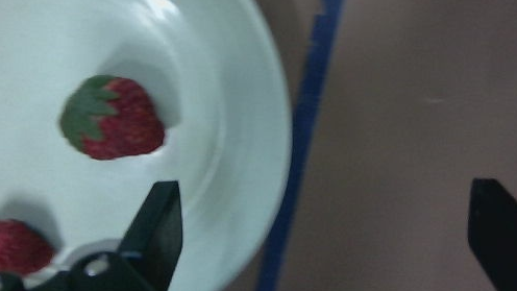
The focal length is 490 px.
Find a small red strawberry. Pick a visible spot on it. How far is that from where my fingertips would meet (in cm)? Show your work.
Where the fingertips would meet: at (323, 195), depth ≈ 15.9 cm
Small red strawberry: at (109, 121), depth ≈ 18.4 cm
Forward = object depth - fingertip depth = 18.4 - 15.9 = 2.5 cm
Right of the fingertips ≈ -7.9 cm
Down from the fingertips ≈ -2.2 cm
Total distance = √(forward² + right² + down²) = √(2.5² + (-7.9)² + (-2.2)²) = 8.6 cm
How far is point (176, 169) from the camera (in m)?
0.204
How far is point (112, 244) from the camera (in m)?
0.215
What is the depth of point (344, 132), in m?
0.202
